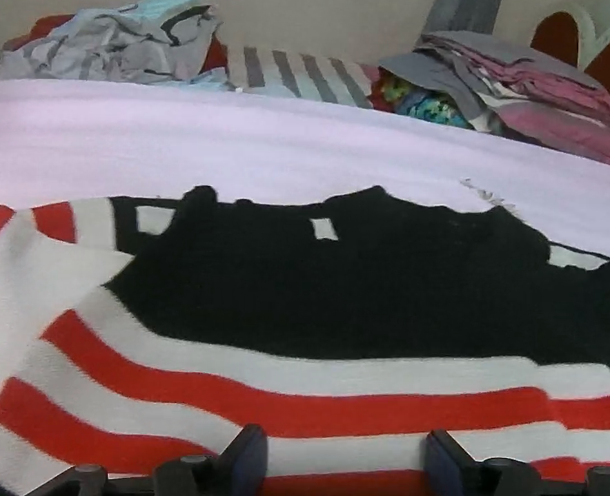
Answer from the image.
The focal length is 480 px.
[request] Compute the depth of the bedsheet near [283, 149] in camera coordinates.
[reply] Around 0.344 meters.
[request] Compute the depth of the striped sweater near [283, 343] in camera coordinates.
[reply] Around 0.198 meters.
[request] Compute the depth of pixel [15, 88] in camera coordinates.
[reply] Around 0.366 meters.
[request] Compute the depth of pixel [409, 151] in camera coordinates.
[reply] Around 0.391 meters.
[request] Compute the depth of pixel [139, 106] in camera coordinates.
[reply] Around 0.364 meters.
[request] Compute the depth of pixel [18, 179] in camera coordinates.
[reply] Around 0.262 meters.
